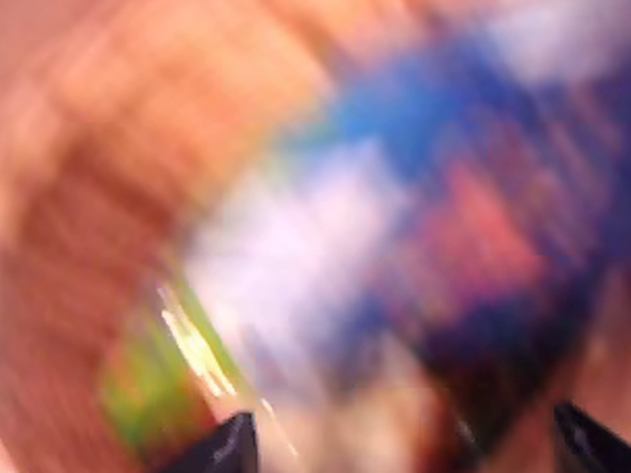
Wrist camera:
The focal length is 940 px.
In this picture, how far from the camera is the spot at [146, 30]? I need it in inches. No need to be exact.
Around 11 in.

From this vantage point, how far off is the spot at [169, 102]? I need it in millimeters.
Around 302 mm.

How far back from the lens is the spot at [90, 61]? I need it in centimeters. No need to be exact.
Around 29 cm.

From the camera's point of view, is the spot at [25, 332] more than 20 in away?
No.

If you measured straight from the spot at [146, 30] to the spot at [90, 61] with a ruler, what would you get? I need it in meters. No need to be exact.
Around 0.02 m.

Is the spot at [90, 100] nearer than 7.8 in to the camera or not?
No.

